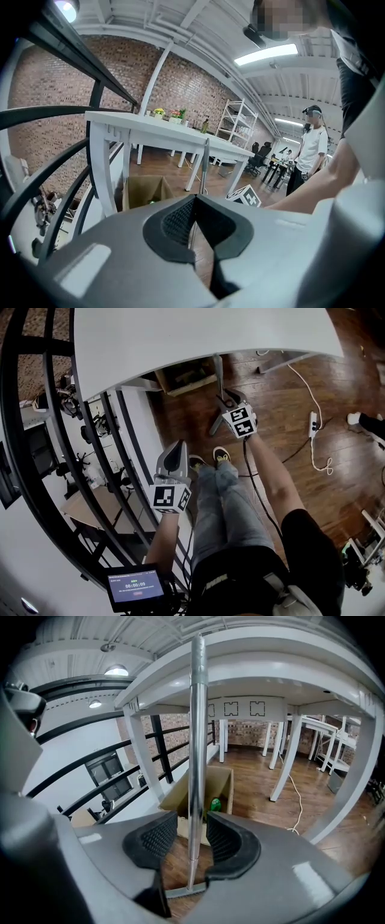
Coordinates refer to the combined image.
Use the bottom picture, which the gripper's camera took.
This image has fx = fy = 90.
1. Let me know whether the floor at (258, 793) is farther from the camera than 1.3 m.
No
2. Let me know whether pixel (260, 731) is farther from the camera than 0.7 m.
Yes
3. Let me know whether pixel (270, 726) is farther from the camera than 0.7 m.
Yes
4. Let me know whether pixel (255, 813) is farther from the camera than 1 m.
No
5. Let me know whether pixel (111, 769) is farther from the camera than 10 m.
No
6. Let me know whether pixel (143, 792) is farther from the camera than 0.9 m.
No
